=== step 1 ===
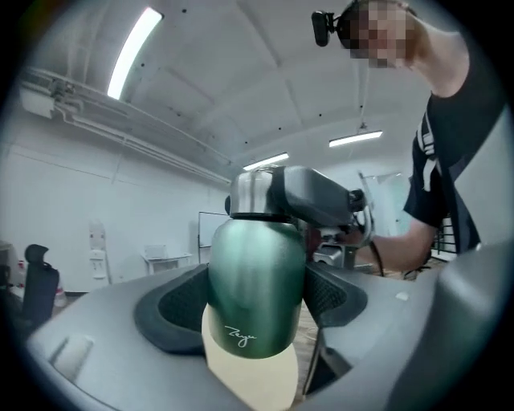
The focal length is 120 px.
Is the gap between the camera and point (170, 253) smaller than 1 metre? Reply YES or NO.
NO

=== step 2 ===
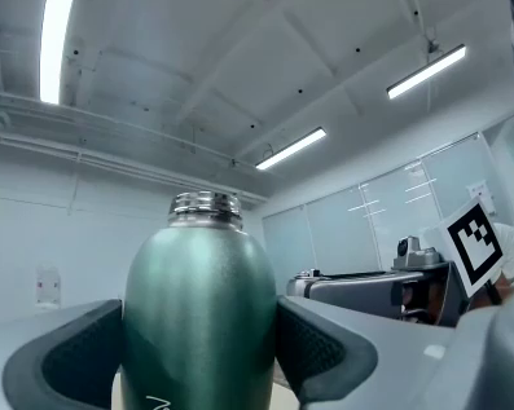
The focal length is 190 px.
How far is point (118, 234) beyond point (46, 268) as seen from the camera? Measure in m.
0.9

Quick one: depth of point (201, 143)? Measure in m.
3.6

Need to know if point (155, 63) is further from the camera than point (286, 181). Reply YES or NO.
NO

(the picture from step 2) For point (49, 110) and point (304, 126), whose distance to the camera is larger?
point (304, 126)

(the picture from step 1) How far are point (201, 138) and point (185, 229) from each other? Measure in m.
2.5

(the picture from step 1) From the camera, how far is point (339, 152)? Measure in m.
3.2

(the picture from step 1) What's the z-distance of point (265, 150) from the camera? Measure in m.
3.7

